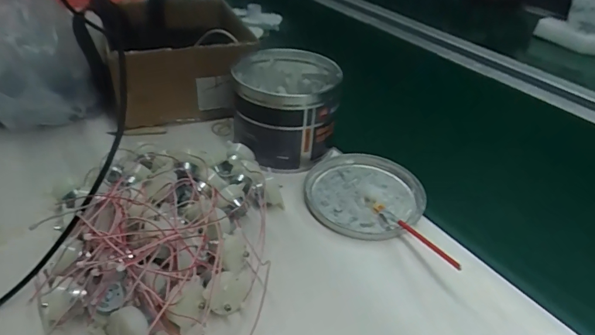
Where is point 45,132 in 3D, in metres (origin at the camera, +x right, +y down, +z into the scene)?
(-0.303, -0.042, 0.499)

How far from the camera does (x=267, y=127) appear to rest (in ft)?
1.484

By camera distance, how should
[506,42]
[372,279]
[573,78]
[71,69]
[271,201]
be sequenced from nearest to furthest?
[372,279] → [271,201] → [71,69] → [573,78] → [506,42]

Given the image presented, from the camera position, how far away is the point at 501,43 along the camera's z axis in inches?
54.90

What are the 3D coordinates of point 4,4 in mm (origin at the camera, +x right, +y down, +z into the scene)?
(-330, -183, 466)

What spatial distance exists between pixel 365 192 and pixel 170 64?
0.937 feet

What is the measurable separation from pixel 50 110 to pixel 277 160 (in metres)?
0.271

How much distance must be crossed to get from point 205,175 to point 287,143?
100mm

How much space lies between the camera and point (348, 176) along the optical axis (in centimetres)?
49.2

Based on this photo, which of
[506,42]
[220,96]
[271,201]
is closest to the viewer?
[271,201]

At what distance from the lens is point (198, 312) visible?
0.324 m

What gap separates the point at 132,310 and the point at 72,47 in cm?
34.1

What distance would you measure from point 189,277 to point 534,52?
1024 millimetres

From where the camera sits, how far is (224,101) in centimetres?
57.0

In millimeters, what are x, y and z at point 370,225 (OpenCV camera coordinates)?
(75, 59, 425)

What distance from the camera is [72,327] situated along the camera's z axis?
317 millimetres

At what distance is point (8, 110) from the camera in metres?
0.481

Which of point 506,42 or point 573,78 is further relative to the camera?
point 506,42

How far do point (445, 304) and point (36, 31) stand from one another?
1.657 ft

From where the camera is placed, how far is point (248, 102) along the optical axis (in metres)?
0.451

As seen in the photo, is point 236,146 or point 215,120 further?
point 215,120

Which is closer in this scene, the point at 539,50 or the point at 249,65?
the point at 249,65

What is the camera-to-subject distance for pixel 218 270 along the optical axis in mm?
332
